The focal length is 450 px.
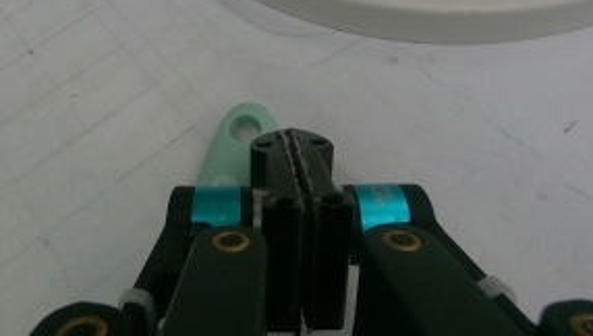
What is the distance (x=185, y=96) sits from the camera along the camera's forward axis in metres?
0.119

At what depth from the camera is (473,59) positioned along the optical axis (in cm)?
12.7

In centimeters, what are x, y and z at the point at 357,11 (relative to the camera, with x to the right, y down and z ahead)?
(1.6, -4.3, 12.4)

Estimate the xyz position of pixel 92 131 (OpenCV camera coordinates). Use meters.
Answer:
(-0.055, -0.010, 0.114)

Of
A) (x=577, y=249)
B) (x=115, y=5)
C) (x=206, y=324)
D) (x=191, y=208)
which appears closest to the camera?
(x=206, y=324)

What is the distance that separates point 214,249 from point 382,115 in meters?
0.069

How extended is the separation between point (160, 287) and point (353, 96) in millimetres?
73

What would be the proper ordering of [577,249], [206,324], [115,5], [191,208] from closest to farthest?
[206,324] → [191,208] → [577,249] → [115,5]

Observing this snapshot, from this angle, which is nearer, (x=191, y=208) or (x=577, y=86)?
(x=191, y=208)

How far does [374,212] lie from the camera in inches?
3.18

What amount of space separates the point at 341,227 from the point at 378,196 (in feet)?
0.036

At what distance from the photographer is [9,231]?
0.335ft

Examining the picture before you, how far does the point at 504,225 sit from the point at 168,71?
92 mm

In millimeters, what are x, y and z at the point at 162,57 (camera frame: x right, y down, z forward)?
(-38, -32, 124)

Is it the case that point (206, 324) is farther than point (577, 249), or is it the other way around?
point (577, 249)

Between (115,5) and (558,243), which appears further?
(115,5)

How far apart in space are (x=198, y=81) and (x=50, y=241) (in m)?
0.055

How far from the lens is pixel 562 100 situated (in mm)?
122

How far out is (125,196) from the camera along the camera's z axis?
4.20 inches

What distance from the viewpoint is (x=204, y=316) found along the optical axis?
51 millimetres

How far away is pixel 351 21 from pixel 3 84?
0.102 m

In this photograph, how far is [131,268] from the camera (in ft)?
0.325

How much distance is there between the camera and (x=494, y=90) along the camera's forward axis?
0.402 ft
